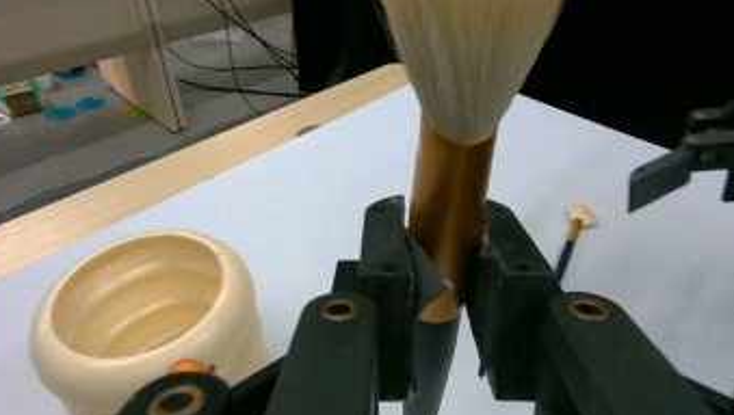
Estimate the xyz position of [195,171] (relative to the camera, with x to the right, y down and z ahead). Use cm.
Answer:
(-18.3, -3.9, 51.7)

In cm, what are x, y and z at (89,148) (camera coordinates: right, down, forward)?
(-98.1, -21.2, 172.2)

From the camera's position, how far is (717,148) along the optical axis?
0.229 m

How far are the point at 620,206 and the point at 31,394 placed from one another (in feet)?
1.609

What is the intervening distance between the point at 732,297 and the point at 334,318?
42.1cm

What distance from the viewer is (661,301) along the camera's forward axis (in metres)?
0.357

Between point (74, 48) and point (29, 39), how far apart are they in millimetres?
111

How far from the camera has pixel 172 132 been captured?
5.927 feet

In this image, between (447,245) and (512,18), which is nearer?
(512,18)

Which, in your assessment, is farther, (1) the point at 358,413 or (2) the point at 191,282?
(2) the point at 191,282

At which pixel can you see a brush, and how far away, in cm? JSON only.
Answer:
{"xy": [462, 106], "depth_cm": 7.6}

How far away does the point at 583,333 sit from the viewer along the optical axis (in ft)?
0.207

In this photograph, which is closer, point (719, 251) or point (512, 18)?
point (512, 18)

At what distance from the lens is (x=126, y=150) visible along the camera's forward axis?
67.37 inches

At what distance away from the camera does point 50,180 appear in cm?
157.2

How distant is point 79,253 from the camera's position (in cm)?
39.3

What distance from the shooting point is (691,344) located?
1.070 feet

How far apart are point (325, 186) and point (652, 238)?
0.309 m
